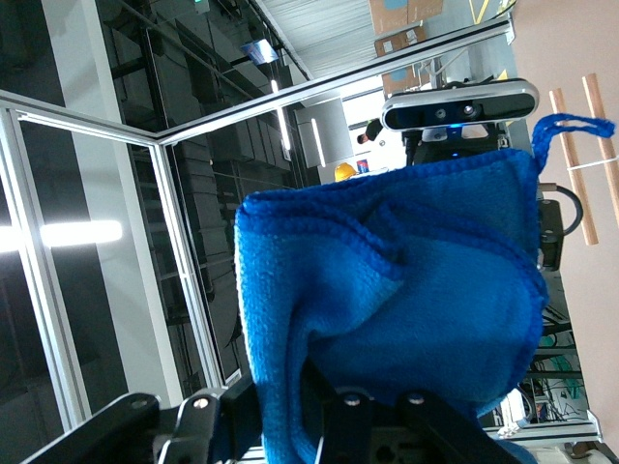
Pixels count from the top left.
[request] Are the camera and the towel located at <406, 280> separated by more than 2 in? True or false?
[reply] True
[request] How much distance separates the camera from the spot at <483, 441>?
[reply] The depth is 3.4 in.
[request] Please identify which of the spot at <491, 110> and the spot at <285, 250> is nearest the camera.
[reply] The spot at <285, 250> is in front.
[request] Would the spot at <109, 446> be farther from the viewpoint than the spot at <489, 101>? True or false?
[reply] False
[request] Tell me how far it is between the spot at <483, 441> and the towel located at <406, 280>.
[reply] Estimated: 1.8 in.
[request] Checking: how far is the spot at <285, 250> from the spot at <109, 446>?
[reply] approx 2.6 in
[request] From this vantage point, how far off is the spot at <330, 273>?
[reply] Somewhere near 4.3 in.
[request] Depth to the spot at <348, 197>, please.
[reply] Somewhere near 4.3 in.
